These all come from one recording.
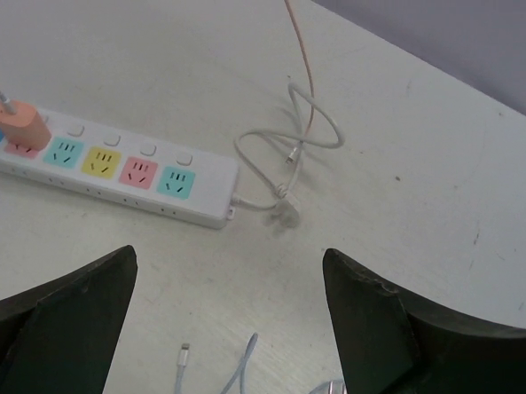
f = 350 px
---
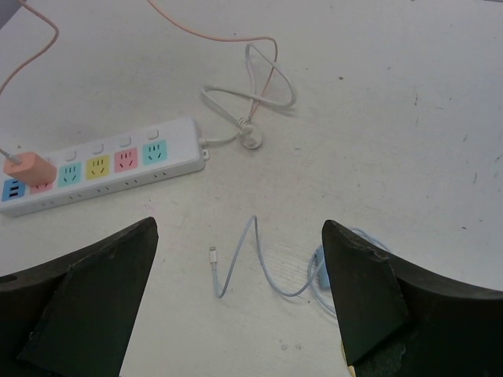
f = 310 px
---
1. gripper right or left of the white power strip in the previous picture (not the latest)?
right
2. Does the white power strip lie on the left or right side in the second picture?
left
